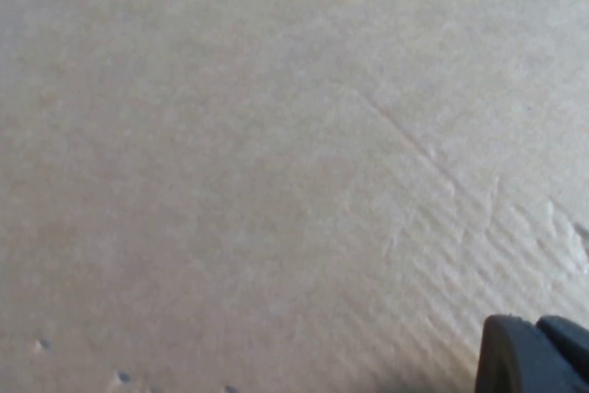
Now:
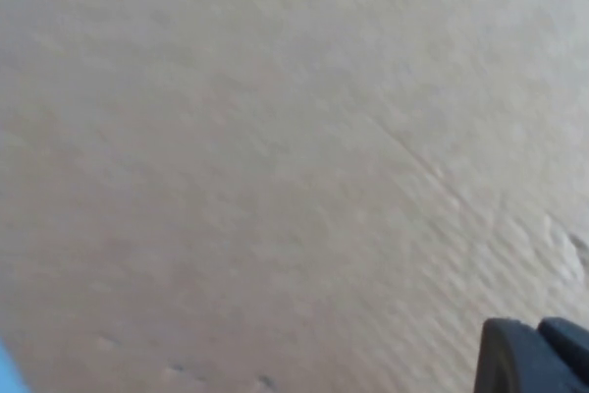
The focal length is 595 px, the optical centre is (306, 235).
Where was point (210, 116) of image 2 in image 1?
[174, 85]
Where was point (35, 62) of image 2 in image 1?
out of view
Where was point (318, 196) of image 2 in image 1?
[297, 178]
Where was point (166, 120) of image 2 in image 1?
[123, 88]
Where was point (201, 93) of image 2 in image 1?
[164, 59]
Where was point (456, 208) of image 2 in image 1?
[451, 193]
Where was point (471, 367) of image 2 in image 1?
[469, 372]
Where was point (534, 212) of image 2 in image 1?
[536, 198]
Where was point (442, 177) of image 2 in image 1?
[435, 158]
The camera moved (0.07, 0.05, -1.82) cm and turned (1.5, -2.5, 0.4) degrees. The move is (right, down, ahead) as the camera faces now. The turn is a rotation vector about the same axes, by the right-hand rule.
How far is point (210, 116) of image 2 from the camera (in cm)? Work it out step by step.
Match in image 1: (174, 85)
Lens distortion: small
Corrected for the turn = (174, 85) rotated by (-1.5, 2.5, -0.4) degrees = (201, 104)
Parallax in y = 104 - 116 = -12 px
Pixels from centre = 104 - 235 = -131 px
Depth = (focal length * move down - pixels from centre * move ahead) / parallax = (595 * 0.05 - (-131) * (-1.82)) / (-12) = (29.75 - 238.42) / (-12) = -208.67 / (-12) = 17.4 cm
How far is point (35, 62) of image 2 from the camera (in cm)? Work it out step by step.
Match in image 1: out of view, so can't triangulate
Depth ≈ 17.8 cm
